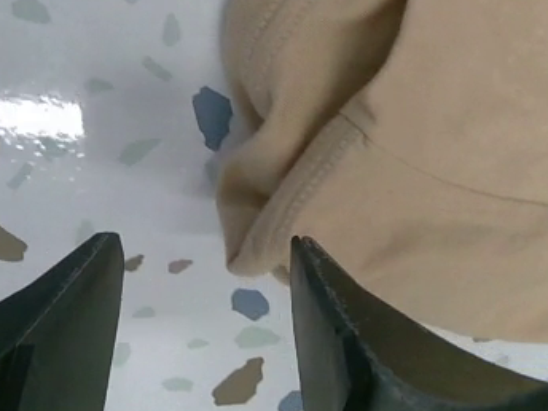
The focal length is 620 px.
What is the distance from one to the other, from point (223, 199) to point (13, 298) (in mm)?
111

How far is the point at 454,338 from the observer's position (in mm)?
257

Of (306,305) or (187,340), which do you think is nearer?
(306,305)

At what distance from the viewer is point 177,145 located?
0.668 feet

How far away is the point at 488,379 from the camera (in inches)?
2.81

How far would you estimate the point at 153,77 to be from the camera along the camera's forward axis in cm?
19.3

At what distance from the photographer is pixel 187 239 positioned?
0.219 metres

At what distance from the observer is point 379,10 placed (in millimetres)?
195

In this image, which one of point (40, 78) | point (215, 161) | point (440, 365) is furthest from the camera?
point (215, 161)

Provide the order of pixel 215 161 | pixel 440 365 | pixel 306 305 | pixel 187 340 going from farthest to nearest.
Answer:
pixel 187 340, pixel 215 161, pixel 306 305, pixel 440 365

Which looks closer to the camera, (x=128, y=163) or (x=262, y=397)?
(x=128, y=163)

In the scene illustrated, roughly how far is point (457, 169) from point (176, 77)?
0.340 feet

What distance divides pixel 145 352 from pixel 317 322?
0.488 feet

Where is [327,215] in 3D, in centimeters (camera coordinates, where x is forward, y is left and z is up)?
(22.2, -1.9, -0.3)

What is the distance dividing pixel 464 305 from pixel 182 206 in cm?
11.6

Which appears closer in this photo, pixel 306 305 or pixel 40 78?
pixel 306 305

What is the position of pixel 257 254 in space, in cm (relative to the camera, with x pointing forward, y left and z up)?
(20.6, 0.6, -1.6)

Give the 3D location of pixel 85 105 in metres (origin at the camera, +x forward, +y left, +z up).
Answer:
(0.193, 0.060, 0.032)

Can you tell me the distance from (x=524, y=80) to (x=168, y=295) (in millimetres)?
146

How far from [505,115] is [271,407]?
0.143 m

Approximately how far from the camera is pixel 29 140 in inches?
7.65

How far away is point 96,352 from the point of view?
0.118 meters

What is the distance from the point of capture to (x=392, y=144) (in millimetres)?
214
